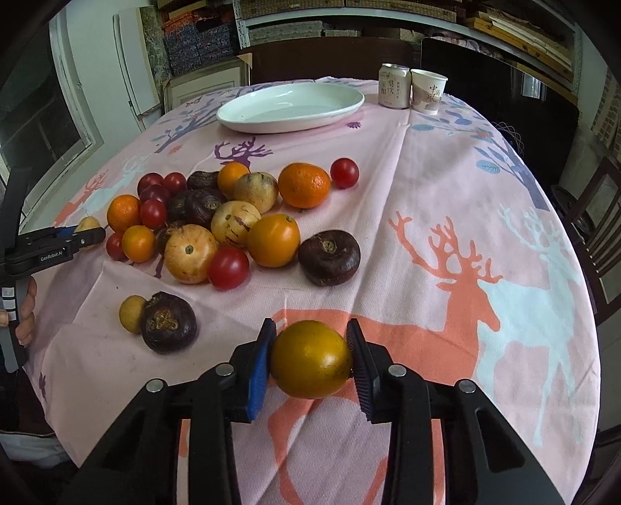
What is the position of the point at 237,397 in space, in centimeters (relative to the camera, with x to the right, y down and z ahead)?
(-2.4, 4.3, 6.6)

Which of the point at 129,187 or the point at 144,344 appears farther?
the point at 129,187

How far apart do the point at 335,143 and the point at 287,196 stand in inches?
5.61

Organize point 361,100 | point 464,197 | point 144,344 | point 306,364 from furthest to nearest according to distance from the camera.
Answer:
point 361,100 > point 464,197 > point 144,344 > point 306,364

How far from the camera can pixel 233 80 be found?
0.959 m

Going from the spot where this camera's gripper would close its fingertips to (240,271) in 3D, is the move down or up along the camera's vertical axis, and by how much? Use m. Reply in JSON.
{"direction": "up", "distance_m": 0.032}

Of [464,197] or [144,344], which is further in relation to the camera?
[464,197]

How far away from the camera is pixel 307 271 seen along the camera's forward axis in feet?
0.520

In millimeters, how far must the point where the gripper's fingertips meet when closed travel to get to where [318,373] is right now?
41

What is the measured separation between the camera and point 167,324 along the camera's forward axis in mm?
132

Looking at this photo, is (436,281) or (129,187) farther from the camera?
(129,187)

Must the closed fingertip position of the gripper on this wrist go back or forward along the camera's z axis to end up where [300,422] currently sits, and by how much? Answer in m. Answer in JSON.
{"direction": "back", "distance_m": 0.018}

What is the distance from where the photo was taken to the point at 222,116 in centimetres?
32.8

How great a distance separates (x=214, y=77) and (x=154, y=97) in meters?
0.490

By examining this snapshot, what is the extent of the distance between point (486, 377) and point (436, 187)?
18.2cm

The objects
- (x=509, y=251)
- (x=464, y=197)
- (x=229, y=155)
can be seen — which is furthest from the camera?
(x=229, y=155)

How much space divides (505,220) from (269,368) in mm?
251

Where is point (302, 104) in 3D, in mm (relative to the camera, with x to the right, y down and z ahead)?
(-18, -309, 386)

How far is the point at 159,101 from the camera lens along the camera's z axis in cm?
107.1

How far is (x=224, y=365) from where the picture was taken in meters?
0.077

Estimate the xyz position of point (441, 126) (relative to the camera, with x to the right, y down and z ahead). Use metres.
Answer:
(0.218, -0.233, 0.309)

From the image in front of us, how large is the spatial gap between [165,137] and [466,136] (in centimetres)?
57.8

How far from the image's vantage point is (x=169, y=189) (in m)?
0.230

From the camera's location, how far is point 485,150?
245 millimetres

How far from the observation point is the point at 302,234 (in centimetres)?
19.3

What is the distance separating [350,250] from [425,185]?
0.417ft

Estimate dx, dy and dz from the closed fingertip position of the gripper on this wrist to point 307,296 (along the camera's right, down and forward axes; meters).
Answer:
(-0.004, -0.015, 0.031)
